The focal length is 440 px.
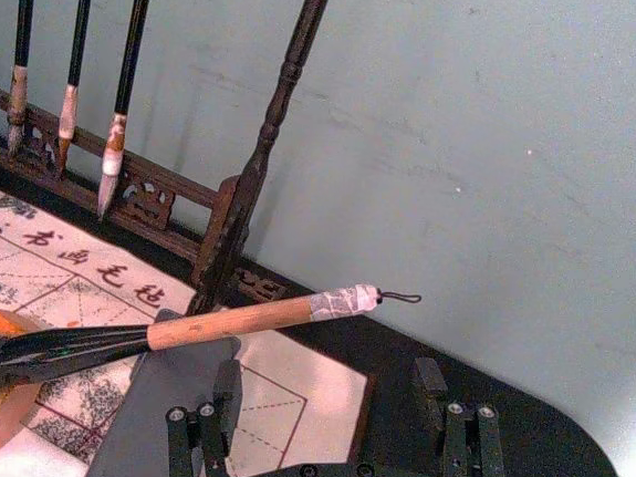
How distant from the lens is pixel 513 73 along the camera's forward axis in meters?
0.34

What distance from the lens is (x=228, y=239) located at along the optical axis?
303 mm

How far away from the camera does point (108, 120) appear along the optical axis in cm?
45.4

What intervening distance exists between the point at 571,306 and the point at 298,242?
0.859 feet

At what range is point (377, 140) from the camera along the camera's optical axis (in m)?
0.39

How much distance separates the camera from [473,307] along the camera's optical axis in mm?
424

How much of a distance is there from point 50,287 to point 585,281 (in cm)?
44.1

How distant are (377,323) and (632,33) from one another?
315 mm

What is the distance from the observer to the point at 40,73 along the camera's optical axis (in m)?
0.45

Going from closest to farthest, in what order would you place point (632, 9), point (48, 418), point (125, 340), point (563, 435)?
point (125, 340) < point (48, 418) < point (632, 9) < point (563, 435)

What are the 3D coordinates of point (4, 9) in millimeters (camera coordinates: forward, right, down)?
(437, -323, -237)

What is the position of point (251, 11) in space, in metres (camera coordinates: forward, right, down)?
(0.378, -0.058, -0.200)

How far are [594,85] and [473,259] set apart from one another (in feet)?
0.55

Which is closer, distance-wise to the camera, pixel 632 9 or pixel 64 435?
pixel 64 435

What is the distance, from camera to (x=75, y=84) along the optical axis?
0.29 metres

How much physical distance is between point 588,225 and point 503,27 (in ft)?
0.58

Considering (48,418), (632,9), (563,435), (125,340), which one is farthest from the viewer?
(563,435)

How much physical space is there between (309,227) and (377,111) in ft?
0.43

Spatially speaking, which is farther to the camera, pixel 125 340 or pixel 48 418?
pixel 48 418

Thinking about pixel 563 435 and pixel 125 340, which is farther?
pixel 563 435

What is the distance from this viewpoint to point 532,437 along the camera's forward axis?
0.38 m

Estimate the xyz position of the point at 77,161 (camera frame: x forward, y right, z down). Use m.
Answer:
(0.485, -0.273, -0.088)

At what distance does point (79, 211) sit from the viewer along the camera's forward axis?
0.41m
